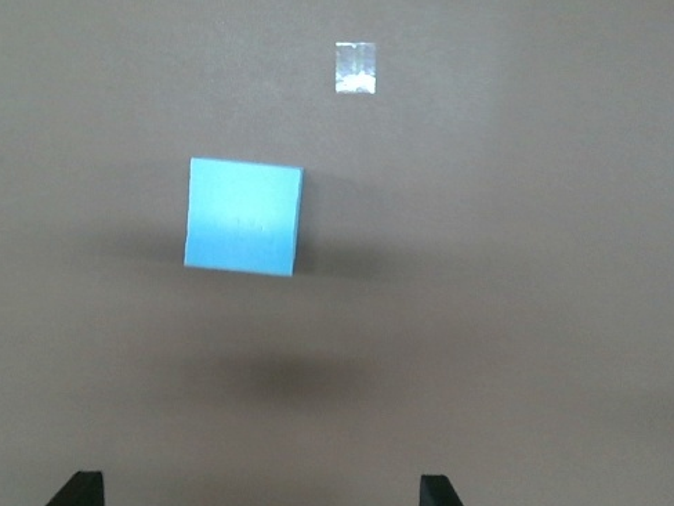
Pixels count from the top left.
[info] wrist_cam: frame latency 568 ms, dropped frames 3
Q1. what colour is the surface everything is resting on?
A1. greyish brown

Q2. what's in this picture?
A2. a light blue block and a small shiny silvery square sit on a plain grey-brown surface, with two dark gripper tips at the bottom edge.

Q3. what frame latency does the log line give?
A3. the frame latency is 568 ms.

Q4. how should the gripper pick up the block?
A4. grip it by two opposite sides

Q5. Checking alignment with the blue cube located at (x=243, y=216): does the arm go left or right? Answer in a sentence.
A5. With respect to the fingers, the blue cube located at (x=243, y=216) is located on the left.

